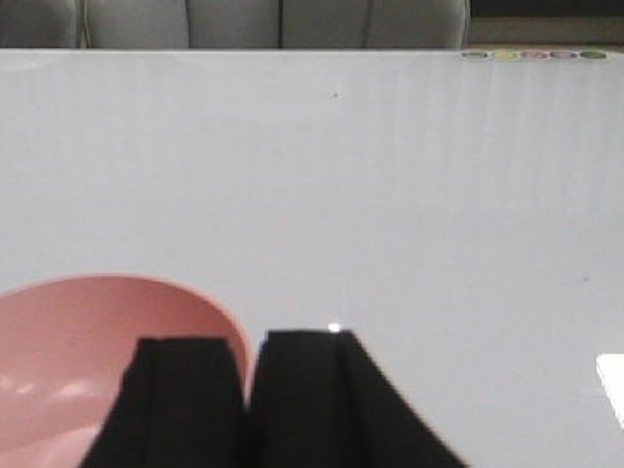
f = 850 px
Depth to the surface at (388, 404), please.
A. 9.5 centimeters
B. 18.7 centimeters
A.
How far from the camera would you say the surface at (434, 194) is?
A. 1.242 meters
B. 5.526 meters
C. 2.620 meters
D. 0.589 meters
D.
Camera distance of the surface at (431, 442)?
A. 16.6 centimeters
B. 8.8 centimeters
B.
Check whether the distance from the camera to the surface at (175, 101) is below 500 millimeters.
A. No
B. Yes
A.
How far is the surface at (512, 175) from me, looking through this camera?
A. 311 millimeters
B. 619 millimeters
B.
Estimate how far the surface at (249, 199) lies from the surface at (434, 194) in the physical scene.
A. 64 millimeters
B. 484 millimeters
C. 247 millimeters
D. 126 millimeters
D.
